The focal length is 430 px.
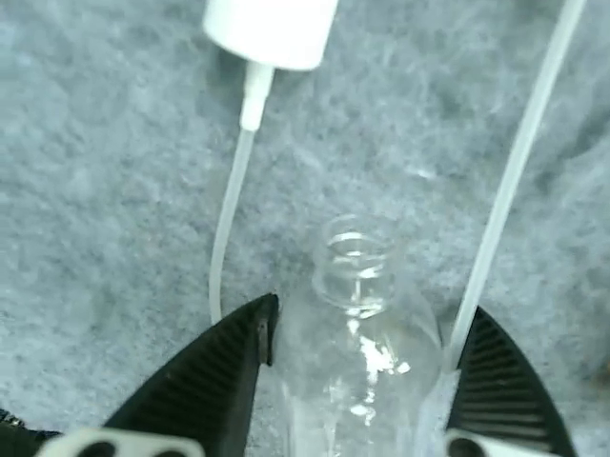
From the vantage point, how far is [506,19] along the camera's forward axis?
0.285 ft

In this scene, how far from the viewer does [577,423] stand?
0.146 metres

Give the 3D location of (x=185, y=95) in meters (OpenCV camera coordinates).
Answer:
(-0.030, -0.031, 0.100)

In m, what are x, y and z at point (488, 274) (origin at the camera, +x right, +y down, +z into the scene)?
(0.047, 0.013, 0.118)

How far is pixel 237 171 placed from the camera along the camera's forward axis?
0.109m

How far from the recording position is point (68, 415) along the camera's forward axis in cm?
16.7

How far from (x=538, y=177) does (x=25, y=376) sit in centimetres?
18.2

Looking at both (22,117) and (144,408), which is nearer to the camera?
(144,408)

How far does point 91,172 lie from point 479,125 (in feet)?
0.319

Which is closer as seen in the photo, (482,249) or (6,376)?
(482,249)

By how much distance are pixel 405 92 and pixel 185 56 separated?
0.162ft

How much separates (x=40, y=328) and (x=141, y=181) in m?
0.073

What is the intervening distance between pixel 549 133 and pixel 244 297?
0.091m

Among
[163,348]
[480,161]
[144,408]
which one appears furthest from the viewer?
[163,348]

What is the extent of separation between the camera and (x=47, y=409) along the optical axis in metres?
0.167

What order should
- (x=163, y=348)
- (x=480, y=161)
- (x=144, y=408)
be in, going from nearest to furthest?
(x=144, y=408) → (x=480, y=161) → (x=163, y=348)

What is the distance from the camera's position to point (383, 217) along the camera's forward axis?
4.40 inches

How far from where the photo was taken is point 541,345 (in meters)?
0.129

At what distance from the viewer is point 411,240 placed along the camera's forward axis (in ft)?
0.377

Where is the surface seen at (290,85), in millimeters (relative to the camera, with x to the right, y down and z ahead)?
(-6, -32, 97)

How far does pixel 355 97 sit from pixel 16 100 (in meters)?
0.082

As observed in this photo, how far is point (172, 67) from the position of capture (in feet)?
0.318

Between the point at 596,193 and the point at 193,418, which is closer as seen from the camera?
the point at 193,418
